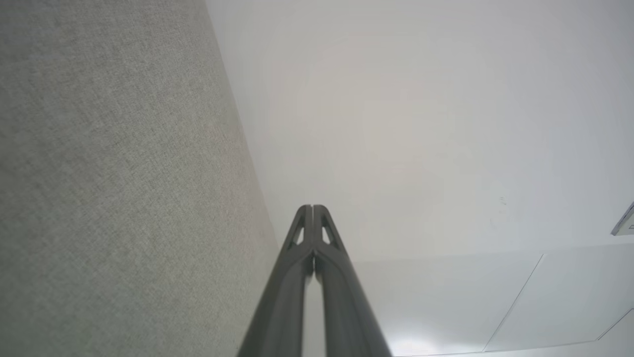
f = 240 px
Range to pixel (201, 115)?
(a) 0.27 metres (b) 0.14 metres
a
Depth reading at pixel (100, 238)?
(a) 0.27 metres (b) 0.14 metres
b
depth of pixel (122, 210) relative to pixel (76, 252), how much more
(a) 0.05 metres (b) 0.03 metres
b
What is the distance between the camera and pixel (173, 192)?
(a) 0.05 metres (b) 0.08 metres (c) 0.13 metres (d) 0.21 metres
d
Does the camera see pixel (80, 319) from a shorter distance than pixel (208, 167)?
(a) No (b) Yes
b
